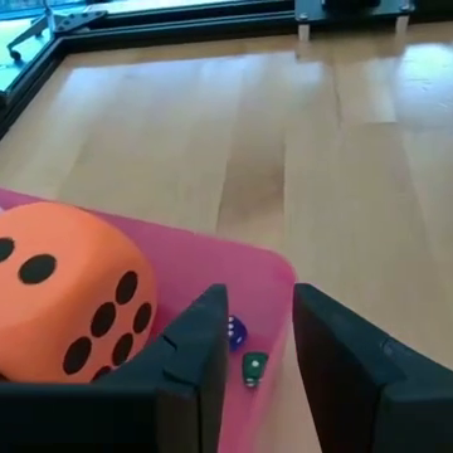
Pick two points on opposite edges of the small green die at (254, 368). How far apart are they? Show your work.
True size ~ 1.6 cm
Edges: (254, 352), (254, 385)
Size in pixels = 385 - 352 = 33 px
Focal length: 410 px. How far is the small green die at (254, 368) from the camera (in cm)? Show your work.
Depth = focal length * true size / size in pixels = 410 * 1.6 / 33 = 19.9 cm
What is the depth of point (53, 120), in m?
0.421
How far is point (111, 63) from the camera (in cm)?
49.1
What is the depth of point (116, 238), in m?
0.188
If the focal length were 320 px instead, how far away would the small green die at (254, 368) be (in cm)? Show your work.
Depth = focal length * true size / size in pixels = 320 * 1.6 / 33 = 15.5 cm
